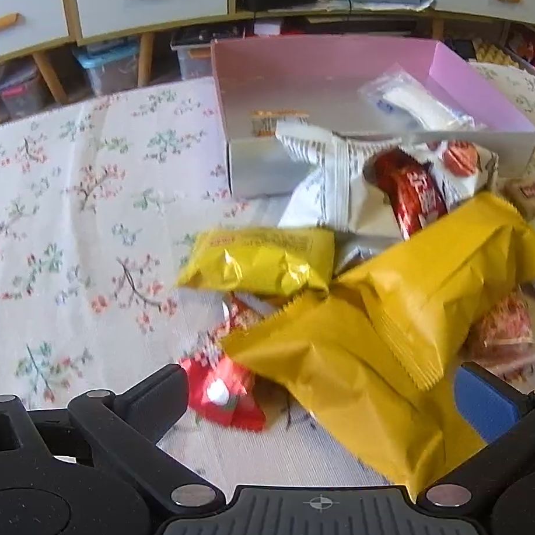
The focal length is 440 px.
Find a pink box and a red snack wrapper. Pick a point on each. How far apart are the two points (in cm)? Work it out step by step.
Pink box: at (313, 74), depth ≈ 42.8 cm
Red snack wrapper: at (416, 201), depth ≈ 26.6 cm
Gap across the image ≈ 17.3 cm
Depth gap = 42.8 - 26.6 = 16.2 cm
Straight-line distance = sqrt(gap across the image^2 + depth gap^2) = sqrt(17.3^2 + 16.2^2) = 23.7 cm
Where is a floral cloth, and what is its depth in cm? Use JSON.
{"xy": [41, 241], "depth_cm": 26.2}
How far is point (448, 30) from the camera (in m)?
1.231
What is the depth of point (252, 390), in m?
0.187
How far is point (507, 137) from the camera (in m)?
0.311
